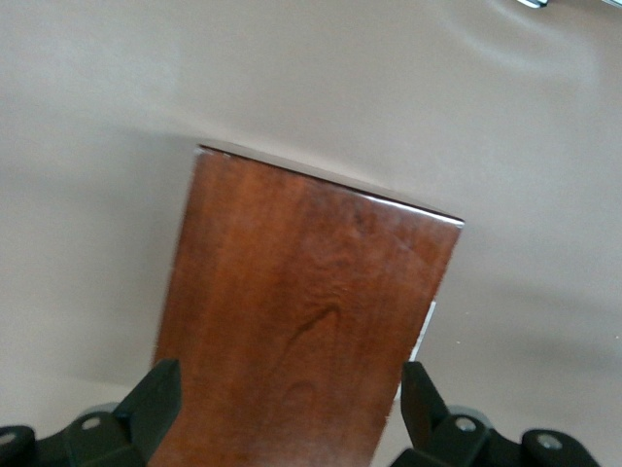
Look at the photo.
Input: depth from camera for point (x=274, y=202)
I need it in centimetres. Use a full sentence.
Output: From where the picture was taken, point (x=274, y=202) is about 33.8 centimetres away.
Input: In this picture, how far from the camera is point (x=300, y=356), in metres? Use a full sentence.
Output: The z-distance from the camera to point (x=300, y=356) is 0.381 metres.
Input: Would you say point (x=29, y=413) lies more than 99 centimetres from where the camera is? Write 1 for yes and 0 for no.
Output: 0
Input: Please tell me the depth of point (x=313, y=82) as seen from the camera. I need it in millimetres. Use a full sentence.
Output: The camera sees point (x=313, y=82) at a depth of 516 millimetres.
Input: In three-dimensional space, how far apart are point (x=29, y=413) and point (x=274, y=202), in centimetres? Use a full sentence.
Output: Point (x=29, y=413) and point (x=274, y=202) are 56.6 centimetres apart.
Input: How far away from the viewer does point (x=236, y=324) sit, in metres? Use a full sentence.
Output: Point (x=236, y=324) lies at roughly 0.362 metres from the camera.
